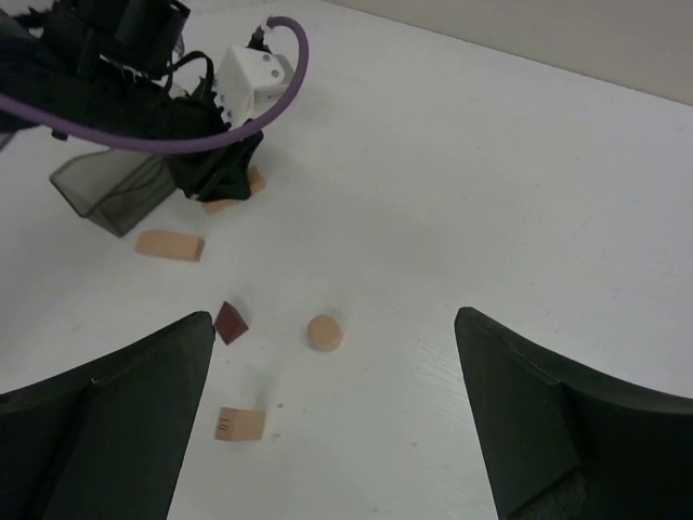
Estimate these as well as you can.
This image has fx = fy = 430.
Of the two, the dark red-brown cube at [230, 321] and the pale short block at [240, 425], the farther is the dark red-brown cube.
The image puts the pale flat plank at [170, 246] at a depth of 47 cm.
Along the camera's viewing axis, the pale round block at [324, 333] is 40 cm out.
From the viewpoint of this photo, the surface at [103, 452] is 8 cm away.
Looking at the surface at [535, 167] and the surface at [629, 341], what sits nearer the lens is the surface at [629, 341].
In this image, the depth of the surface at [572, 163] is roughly 46 cm.
